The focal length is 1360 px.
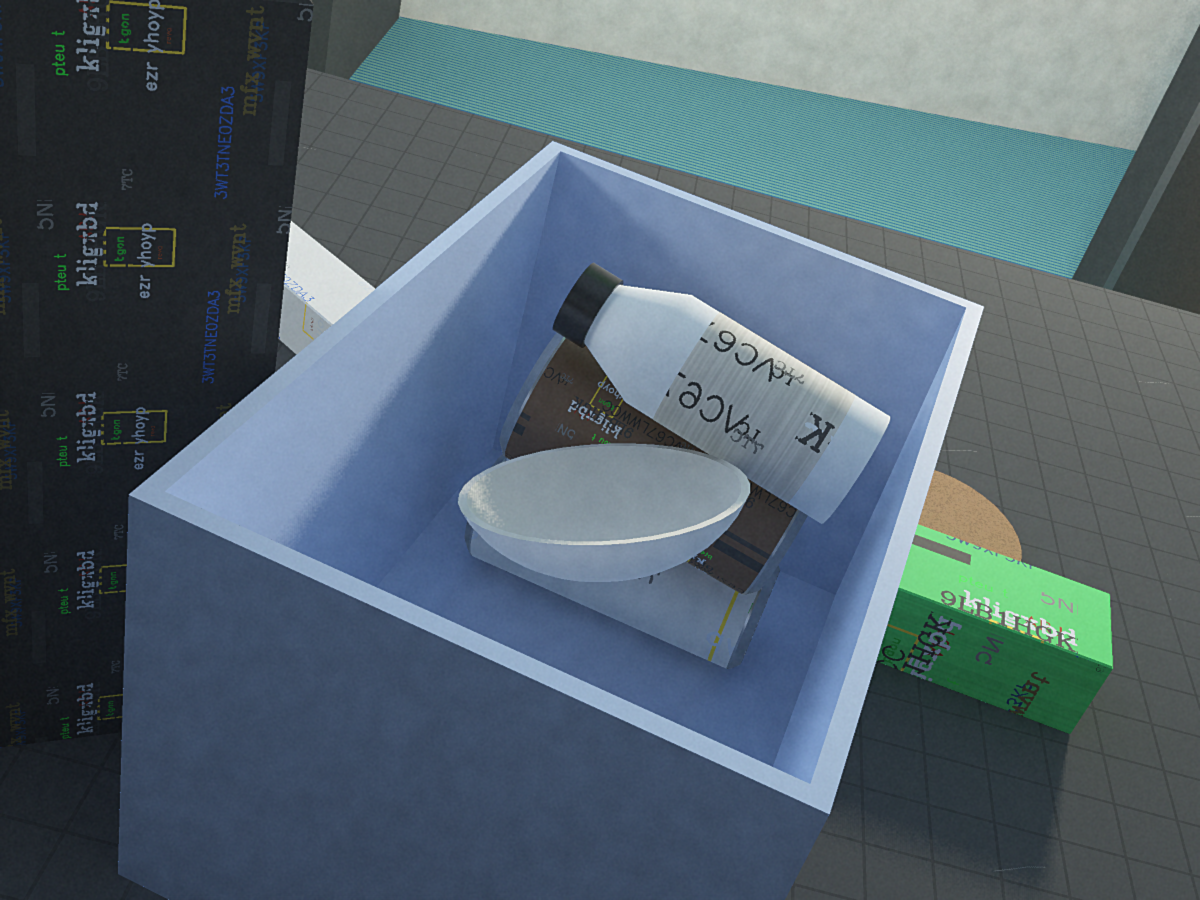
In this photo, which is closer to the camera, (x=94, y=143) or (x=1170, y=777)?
(x=94, y=143)

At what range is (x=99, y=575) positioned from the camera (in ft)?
1.494

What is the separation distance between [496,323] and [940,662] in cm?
25.6

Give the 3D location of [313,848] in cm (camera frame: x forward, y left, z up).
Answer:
(41.4, 8.7, -12.2)

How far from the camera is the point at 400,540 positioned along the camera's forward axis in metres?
0.601

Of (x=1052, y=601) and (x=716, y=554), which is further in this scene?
(x=1052, y=601)

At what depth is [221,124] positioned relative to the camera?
14.58 inches

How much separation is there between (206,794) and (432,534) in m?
0.225

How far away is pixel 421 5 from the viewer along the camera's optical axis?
11.416 ft

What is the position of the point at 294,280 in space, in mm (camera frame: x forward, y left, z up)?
(715, 161, 89)

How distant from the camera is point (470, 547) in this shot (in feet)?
1.976

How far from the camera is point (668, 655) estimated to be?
23.72 inches

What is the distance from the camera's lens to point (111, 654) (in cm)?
48.0

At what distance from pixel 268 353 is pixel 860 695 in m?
0.207

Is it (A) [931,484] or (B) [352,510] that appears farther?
(A) [931,484]

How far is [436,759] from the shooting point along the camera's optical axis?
0.372 metres

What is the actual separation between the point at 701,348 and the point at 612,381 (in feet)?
0.130
